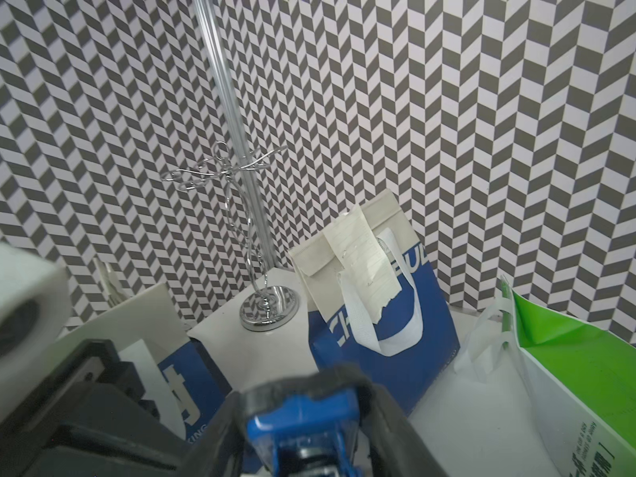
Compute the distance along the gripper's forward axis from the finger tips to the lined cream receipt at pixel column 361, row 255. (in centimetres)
24.5 centimetres
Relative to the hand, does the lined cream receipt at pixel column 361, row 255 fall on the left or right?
right
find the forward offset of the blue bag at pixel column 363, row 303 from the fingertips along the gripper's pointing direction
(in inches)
8.2 inches
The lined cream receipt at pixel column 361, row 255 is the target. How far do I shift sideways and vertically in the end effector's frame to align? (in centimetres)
9.4 centimetres right, then 7.8 centimetres down
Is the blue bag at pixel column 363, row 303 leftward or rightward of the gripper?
right
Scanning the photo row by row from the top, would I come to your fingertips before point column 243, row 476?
yes
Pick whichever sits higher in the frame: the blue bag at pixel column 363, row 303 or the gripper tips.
the blue bag at pixel column 363, row 303
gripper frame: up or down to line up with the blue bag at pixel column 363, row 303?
down
